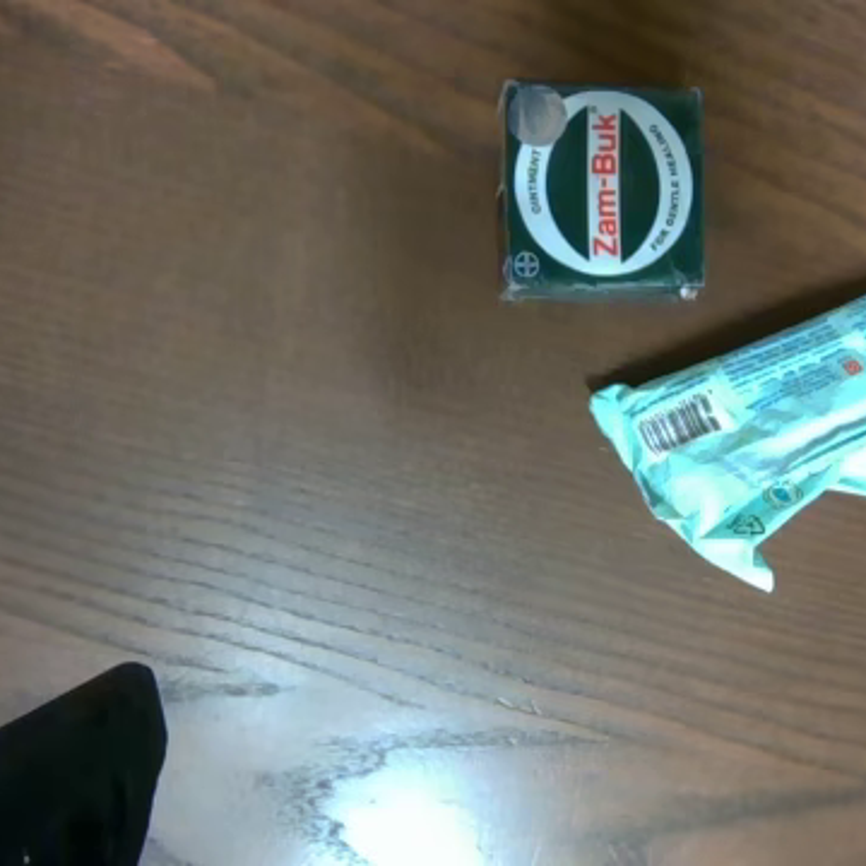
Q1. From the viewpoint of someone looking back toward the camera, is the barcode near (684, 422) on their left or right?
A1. left

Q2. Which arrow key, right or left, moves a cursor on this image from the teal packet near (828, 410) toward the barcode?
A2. left

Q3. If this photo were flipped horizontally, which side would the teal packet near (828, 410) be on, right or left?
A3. left

